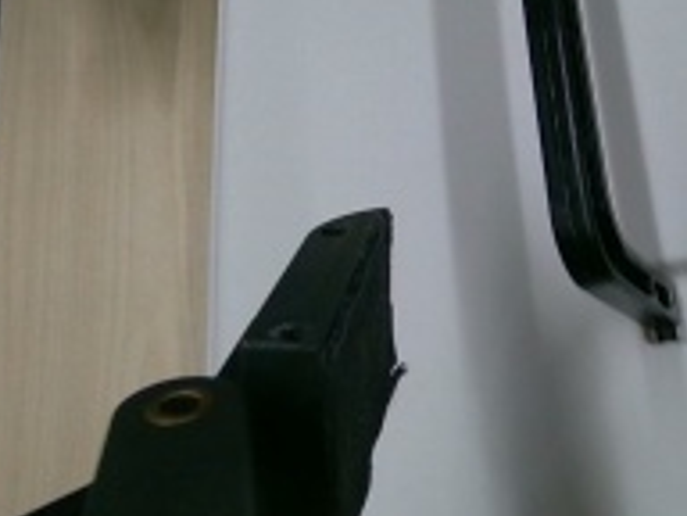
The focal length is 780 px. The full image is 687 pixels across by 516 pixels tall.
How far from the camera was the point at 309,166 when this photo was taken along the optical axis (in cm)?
17.7

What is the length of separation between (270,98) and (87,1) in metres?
0.221

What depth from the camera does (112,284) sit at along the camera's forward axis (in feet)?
1.069

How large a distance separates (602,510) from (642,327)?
0.035m

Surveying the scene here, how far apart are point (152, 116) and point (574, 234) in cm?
26.4

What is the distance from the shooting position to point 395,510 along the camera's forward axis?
0.488 ft

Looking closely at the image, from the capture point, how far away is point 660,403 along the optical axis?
143mm

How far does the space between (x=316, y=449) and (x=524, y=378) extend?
0.270 feet

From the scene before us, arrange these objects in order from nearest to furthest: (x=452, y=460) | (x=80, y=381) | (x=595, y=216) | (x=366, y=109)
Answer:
(x=595, y=216) → (x=452, y=460) → (x=366, y=109) → (x=80, y=381)

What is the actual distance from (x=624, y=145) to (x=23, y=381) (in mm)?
251

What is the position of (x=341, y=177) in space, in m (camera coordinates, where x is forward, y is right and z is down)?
(0.174, 0.000, -0.018)

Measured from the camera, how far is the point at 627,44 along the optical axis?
16.9 centimetres

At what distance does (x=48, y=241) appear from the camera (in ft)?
1.105

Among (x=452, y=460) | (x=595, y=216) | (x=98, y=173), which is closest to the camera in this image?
(x=595, y=216)

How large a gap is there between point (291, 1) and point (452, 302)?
8.7cm

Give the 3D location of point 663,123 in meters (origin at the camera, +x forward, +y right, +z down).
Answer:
(0.162, 0.071, -0.030)

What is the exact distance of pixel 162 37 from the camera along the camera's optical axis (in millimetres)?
355

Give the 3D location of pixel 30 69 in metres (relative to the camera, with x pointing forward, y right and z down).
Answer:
(0.362, -0.134, -0.083)

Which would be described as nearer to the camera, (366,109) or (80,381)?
(366,109)

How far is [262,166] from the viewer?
180mm

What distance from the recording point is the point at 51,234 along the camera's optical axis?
13.29 inches

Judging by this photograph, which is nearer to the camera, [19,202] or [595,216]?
[595,216]
